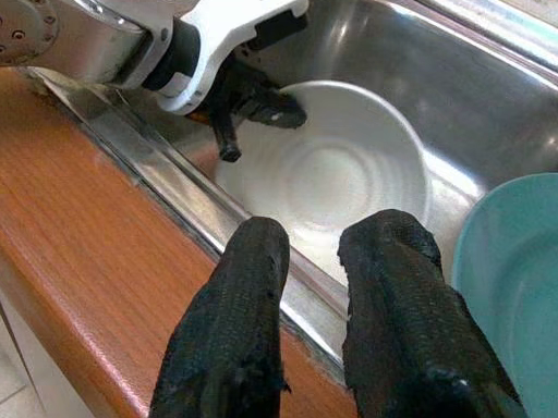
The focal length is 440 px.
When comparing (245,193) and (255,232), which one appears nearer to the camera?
(255,232)

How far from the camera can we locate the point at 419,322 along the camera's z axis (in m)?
0.06

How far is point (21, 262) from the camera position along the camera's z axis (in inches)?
6.87

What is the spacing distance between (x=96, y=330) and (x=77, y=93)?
0.471 ft

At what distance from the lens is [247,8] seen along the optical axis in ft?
0.78

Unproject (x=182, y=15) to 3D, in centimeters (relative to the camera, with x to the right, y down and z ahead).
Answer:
(-6.1, -12.1, 26.6)

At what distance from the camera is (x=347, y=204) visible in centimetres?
33.0

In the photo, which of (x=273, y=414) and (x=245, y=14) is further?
(x=245, y=14)

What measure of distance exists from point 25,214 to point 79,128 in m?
0.06

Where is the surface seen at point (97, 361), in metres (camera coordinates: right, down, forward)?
(-0.065, 0.054, 0.157)

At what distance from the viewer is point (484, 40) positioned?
1.501 ft

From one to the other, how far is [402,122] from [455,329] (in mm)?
272

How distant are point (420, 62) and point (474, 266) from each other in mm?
362

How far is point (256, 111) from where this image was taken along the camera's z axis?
301 millimetres

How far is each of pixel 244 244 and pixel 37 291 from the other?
120 millimetres

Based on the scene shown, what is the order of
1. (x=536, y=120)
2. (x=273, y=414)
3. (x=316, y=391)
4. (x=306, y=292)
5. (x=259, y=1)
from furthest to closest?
1. (x=536, y=120)
2. (x=259, y=1)
3. (x=306, y=292)
4. (x=316, y=391)
5. (x=273, y=414)

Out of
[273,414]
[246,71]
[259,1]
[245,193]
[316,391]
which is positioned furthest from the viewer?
[245,193]

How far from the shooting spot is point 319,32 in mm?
495

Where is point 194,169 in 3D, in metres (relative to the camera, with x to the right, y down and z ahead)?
(-0.044, -0.021, 0.226)

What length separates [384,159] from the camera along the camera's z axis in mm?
334

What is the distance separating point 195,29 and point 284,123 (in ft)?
0.32

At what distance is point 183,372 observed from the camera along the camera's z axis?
0.06 metres

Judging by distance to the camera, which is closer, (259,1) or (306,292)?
(306,292)
